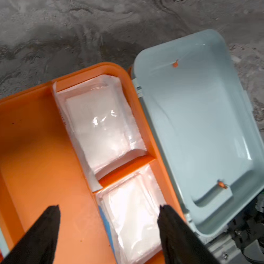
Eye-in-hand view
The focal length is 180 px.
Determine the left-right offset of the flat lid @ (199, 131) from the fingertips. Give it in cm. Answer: right: 12.2 centimetres
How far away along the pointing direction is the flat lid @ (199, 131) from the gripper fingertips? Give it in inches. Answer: 5.8 inches
